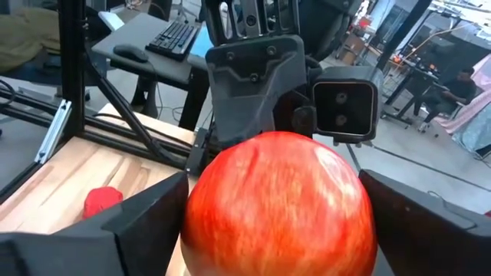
Measured from the camera, the red apple at (278,219) is 77 millimetres away.
